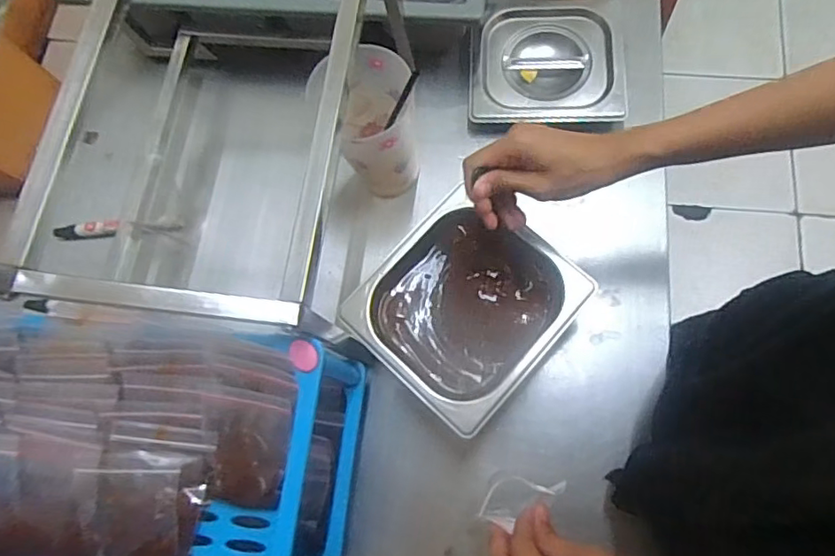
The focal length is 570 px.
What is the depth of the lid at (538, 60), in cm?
66.4
